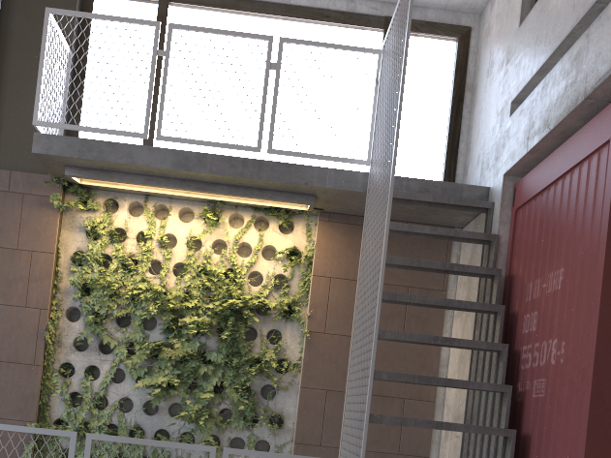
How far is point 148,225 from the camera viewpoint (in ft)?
25.7

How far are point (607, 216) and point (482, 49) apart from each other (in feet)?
12.2

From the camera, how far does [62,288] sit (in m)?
7.68

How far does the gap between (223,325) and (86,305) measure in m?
1.24

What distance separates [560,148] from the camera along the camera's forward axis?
5.75 meters

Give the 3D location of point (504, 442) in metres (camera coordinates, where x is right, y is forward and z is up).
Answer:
(1.33, 5.53, -1.40)

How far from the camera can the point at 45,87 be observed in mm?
7170

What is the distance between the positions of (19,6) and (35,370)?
325 cm

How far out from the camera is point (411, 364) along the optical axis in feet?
24.7

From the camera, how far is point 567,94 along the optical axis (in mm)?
5462

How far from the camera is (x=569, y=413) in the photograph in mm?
4804

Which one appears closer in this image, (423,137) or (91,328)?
(91,328)

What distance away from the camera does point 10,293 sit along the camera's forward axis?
7.51 m

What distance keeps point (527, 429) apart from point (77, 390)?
4.05 m

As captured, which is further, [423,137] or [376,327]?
[423,137]

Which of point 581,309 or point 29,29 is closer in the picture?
point 581,309

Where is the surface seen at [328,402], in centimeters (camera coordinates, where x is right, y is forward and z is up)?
(21, 742, -152)

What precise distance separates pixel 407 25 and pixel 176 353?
3445 mm

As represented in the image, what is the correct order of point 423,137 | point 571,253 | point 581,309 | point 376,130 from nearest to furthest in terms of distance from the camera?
point 581,309 < point 571,253 < point 376,130 < point 423,137

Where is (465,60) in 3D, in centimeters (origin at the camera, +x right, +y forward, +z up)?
(147, 832, 151)

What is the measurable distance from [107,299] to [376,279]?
2986mm

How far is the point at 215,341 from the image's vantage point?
7.66 metres

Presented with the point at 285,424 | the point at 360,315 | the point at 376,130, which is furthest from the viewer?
the point at 285,424
